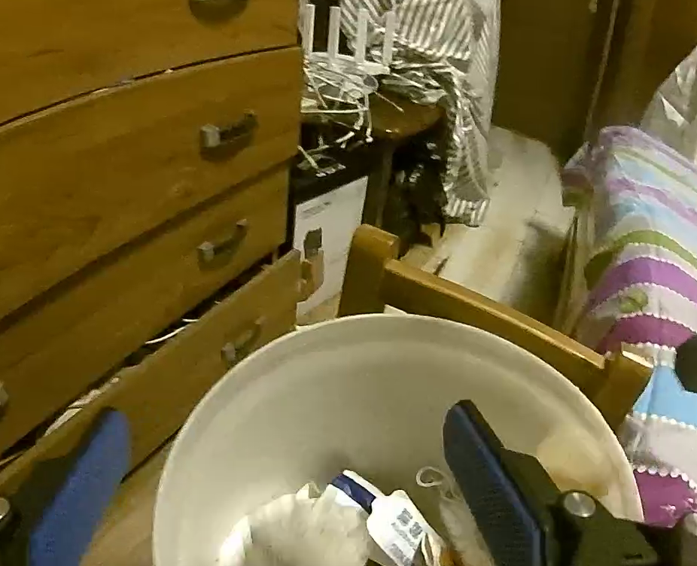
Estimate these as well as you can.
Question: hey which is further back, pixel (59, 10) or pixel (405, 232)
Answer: pixel (405, 232)

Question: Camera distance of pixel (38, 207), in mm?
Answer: 370 millimeters

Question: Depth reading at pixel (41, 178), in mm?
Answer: 363 millimeters

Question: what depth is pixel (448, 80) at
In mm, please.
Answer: 1121 millimeters

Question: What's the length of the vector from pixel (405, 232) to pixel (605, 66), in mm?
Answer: 1722 millimeters

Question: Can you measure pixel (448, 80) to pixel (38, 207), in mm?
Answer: 1048 millimeters

